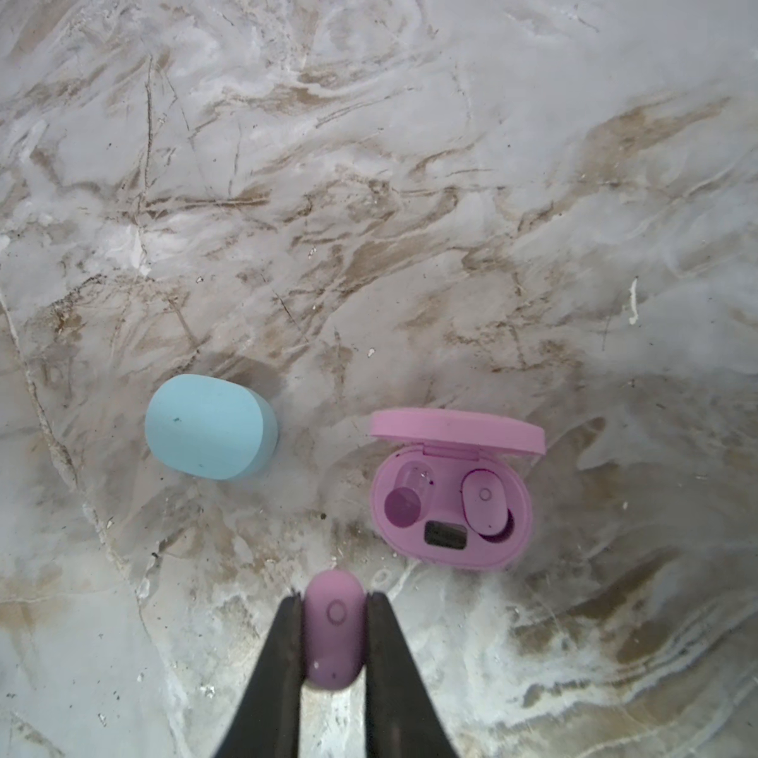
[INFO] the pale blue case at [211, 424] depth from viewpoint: 0.18 meters
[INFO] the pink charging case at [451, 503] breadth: 0.06 meters
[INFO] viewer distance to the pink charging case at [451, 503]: 0.16 meters
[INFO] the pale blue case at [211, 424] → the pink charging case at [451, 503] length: 0.10 meters
